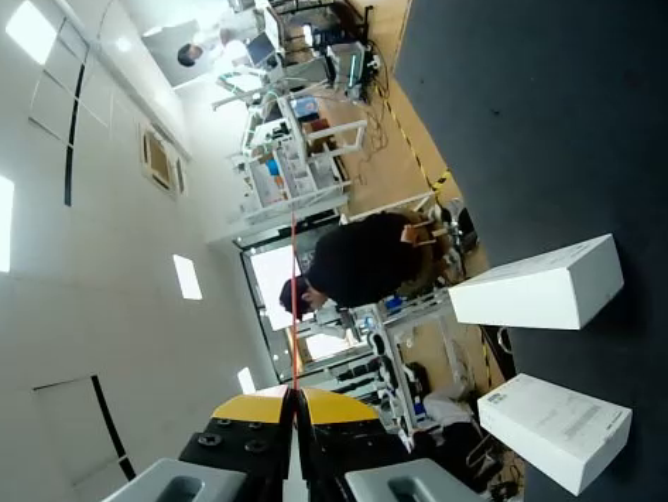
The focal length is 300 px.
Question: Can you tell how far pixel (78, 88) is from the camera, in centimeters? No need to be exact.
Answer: 173

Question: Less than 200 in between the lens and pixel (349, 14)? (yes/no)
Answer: Yes

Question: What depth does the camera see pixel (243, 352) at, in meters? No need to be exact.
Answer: 4.91

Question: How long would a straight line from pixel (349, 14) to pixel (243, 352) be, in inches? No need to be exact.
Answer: 204

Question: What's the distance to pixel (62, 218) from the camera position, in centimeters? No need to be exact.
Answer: 145

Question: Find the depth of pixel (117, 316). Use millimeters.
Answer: 1860

